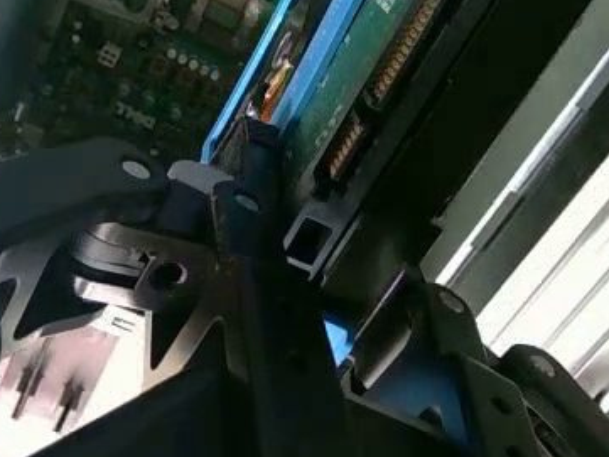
Input: For the log: distance between the disk at (382, 27) and the surface at (360, 413)?
(1) 14.8 centimeters
(2) 7.7 centimeters
Output: 2
Input: For the log: distance between the surface at (603, 267) and the surface at (63, 113)?
(1) 41.7 centimeters
(2) 60.4 centimeters
Output: 1
Input: For the log: distance between the surface at (506, 412) and the surface at (490, 290)?
(1) 15.7 centimeters
(2) 23.3 centimeters
(3) 51.5 centimeters
(4) 34.6 centimeters
Output: 2
Input: For the log: distance between the surface at (463, 321) and the surface at (285, 311)?
(1) 2.4 centimeters
(2) 4.4 centimeters
(3) 1.3 centimeters
Output: 2
Input: Could you check if the disk at (382, 27) is closer to the camera than 8 centimeters?
(1) No
(2) Yes
Output: 1
Input: If I'm looking through this camera, how far away is the surface at (463, 321)?
(1) 12.1 centimeters
(2) 23.6 centimeters
(3) 45.9 centimeters
Output: 1
Input: Which is the more faraway one, the surface at (506, 412) or the surface at (63, 113)?
(1) the surface at (506, 412)
(2) the surface at (63, 113)
Output: 2
